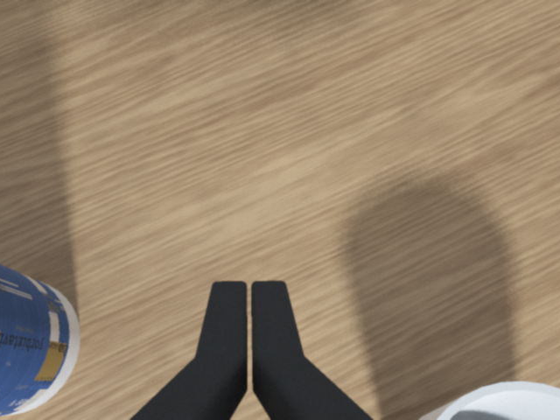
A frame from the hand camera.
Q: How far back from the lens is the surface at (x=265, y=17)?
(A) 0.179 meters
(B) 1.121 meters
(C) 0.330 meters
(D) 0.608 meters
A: C
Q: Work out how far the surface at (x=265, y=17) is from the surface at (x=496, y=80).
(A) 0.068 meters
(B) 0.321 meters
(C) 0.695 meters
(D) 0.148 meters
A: D
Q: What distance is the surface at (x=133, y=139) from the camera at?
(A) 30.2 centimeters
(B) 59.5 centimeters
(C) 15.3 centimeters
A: A
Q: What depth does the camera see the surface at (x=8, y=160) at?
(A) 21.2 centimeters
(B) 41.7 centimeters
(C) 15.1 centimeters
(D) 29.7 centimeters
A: D
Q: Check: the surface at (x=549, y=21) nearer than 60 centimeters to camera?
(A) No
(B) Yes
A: B
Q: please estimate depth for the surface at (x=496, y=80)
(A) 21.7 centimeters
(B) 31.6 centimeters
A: B
